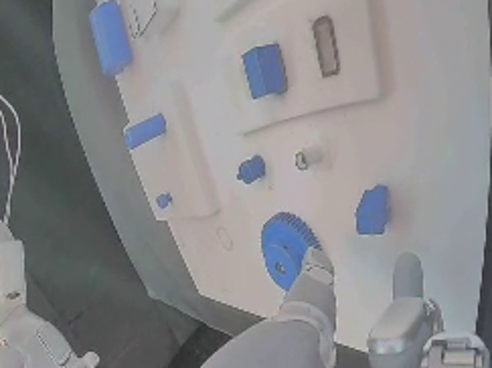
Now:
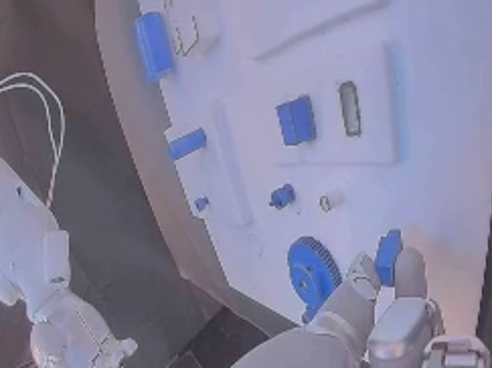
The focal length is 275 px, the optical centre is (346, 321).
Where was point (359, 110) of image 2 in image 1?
[336, 45]
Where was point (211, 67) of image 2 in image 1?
[170, 43]
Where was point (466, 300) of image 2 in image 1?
[469, 248]
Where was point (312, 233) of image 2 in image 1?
[288, 207]
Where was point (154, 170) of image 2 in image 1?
[115, 181]
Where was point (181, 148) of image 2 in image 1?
[137, 136]
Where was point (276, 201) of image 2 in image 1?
[244, 175]
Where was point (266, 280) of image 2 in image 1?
[238, 277]
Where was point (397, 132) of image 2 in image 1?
[381, 63]
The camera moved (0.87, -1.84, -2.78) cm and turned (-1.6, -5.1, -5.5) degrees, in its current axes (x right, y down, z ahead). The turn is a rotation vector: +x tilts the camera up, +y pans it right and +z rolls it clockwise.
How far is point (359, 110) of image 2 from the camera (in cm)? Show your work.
Same point in image 1: (336, 45)
Lens distortion: too large to triangulate
Estimated depth ≈ 13.3 cm
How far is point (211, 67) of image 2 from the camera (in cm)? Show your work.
Same point in image 1: (170, 43)
Lens distortion: too large to triangulate
Estimated depth ≈ 19.2 cm
